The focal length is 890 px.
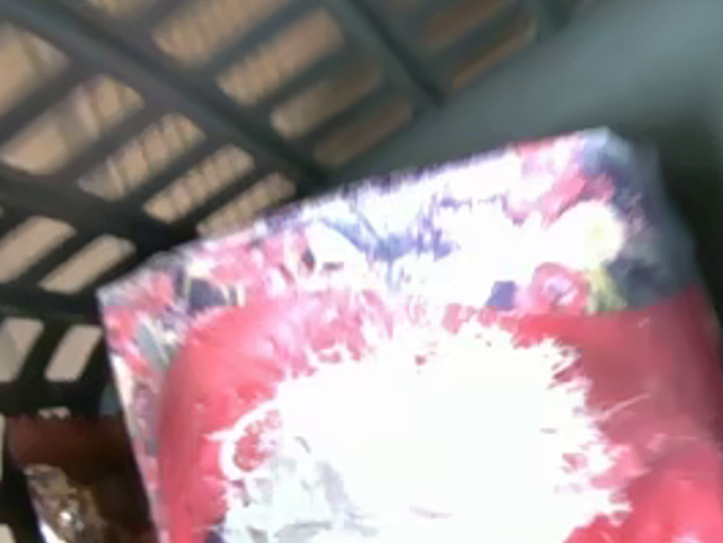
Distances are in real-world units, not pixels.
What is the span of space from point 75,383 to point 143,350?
2.18 inches

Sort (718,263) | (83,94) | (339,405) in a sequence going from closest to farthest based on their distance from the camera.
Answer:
1. (83,94)
2. (339,405)
3. (718,263)

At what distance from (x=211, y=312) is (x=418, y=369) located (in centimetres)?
4.8

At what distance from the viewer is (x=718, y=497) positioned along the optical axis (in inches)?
6.69

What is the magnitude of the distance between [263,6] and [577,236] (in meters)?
0.074

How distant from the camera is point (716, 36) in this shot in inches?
8.97

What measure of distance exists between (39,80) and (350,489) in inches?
3.83

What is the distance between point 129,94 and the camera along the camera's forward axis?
17.0 centimetres

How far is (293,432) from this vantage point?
19.0 centimetres

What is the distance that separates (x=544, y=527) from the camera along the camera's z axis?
17.4 cm

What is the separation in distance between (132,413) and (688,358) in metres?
0.123

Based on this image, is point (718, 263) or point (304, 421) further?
point (718, 263)

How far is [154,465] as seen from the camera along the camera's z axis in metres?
0.203

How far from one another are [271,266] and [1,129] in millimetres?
59

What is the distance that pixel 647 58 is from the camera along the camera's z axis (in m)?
0.232

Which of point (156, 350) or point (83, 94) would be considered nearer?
point (83, 94)

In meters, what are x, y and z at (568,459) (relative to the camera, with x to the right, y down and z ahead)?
(0.042, 0.038, 0.174)

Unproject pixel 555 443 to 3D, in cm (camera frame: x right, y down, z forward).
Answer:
(3.9, 3.5, 17.5)

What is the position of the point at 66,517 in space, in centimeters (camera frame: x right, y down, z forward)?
(-7.3, 6.2, 22.7)

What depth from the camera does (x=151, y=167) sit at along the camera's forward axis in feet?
0.643

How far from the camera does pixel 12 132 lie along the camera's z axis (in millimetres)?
163

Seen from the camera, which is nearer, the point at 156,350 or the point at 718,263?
the point at 156,350

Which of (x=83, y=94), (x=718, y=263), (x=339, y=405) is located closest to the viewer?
(x=83, y=94)
